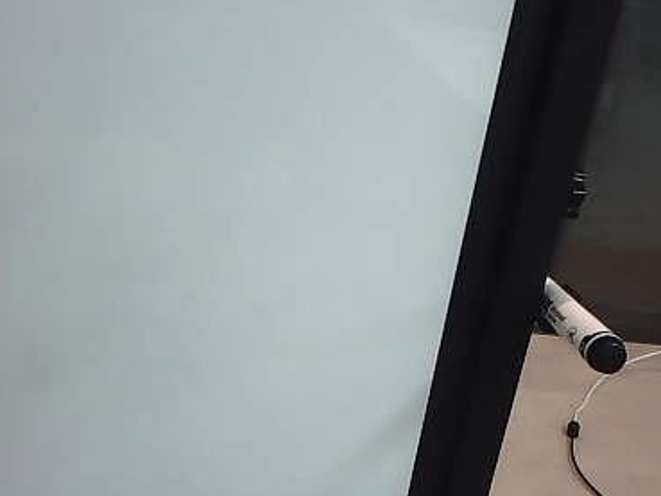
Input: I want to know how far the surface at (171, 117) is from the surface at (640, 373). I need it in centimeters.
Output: About 210.8 cm.
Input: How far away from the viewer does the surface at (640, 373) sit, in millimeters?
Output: It's roughly 2187 mm from the lens.
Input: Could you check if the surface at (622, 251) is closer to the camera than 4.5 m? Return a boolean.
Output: true
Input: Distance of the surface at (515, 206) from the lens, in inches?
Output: I'd say 13.2 in.
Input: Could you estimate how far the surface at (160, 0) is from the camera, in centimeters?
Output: Depth: 31.5 cm.
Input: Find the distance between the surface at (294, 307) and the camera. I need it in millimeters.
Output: Roughly 371 mm.
